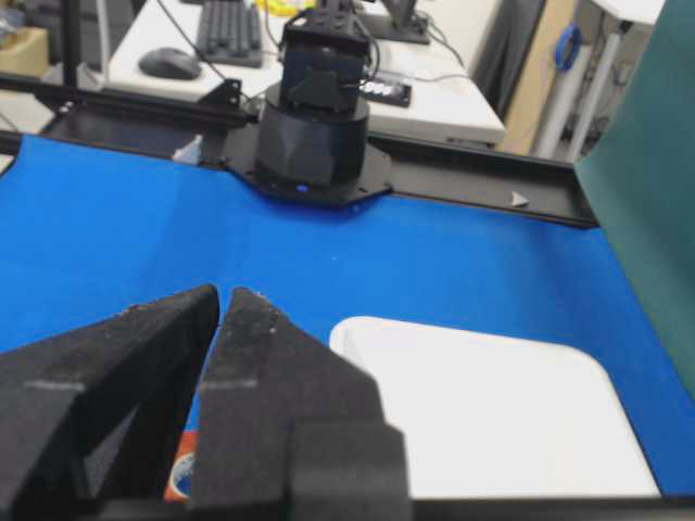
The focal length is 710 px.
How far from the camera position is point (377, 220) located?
2.529ft

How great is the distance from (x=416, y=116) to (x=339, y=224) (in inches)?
19.63

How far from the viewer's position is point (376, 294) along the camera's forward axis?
65.5 centimetres

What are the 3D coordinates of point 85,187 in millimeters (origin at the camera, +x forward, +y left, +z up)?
(732, 267, 87)

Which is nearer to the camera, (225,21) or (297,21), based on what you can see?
(297,21)

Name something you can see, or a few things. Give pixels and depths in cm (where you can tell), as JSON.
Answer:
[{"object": "tape", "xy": [182, 478]}, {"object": "case", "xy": [478, 402], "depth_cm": 52.6}]

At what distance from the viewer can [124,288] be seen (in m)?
0.606

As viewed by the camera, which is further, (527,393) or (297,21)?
(297,21)

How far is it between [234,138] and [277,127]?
0.370ft

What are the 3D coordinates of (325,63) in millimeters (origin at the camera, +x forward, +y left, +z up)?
(716, 18, 210)

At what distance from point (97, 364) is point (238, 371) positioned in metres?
0.017

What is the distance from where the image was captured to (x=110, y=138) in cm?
84.6

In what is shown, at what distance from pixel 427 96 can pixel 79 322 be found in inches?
35.37

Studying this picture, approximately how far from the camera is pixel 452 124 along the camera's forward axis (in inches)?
47.40

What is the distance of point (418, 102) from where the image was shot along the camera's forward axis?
1250 millimetres

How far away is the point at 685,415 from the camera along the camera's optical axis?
587 millimetres

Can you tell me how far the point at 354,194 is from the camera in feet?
2.551

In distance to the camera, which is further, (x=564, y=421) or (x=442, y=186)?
(x=442, y=186)
